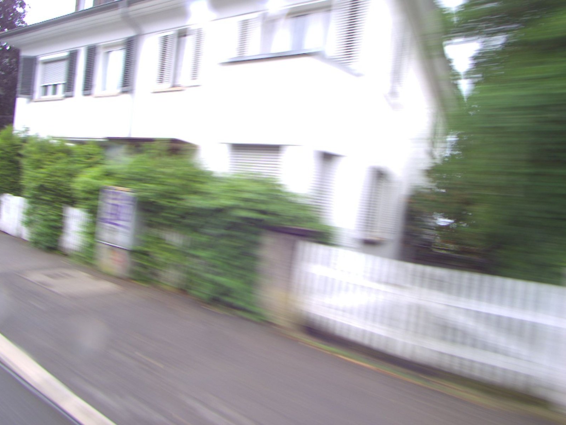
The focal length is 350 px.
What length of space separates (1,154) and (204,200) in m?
7.93

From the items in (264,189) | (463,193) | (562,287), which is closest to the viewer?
(562,287)

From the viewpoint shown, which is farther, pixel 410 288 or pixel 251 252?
pixel 251 252

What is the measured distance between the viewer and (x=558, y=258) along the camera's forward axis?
134 inches

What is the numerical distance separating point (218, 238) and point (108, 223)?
2.35m

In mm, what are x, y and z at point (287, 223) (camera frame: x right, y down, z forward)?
(64, 144, 4626)

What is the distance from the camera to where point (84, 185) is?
254 inches

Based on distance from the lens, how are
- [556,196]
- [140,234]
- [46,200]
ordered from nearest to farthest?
[556,196]
[140,234]
[46,200]

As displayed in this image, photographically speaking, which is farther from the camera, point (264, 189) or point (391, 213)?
point (391, 213)

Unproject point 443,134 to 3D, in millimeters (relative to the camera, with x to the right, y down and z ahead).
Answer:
(1374, -645, 2997)

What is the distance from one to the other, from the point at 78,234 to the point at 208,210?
11.3 feet

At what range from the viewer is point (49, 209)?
780 cm

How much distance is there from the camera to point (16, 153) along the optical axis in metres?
9.80

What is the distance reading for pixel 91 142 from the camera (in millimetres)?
9542

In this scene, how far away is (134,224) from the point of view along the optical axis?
584 centimetres

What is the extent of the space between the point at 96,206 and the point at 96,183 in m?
0.40

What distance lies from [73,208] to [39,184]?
1.01 meters

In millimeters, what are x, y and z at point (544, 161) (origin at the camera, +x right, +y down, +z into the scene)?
(2816, -527, 3742)

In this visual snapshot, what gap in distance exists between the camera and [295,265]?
4.39 metres

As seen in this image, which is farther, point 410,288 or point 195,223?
point 195,223

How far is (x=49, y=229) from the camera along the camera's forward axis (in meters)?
7.56

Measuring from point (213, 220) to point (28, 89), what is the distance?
484 inches

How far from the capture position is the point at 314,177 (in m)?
6.59
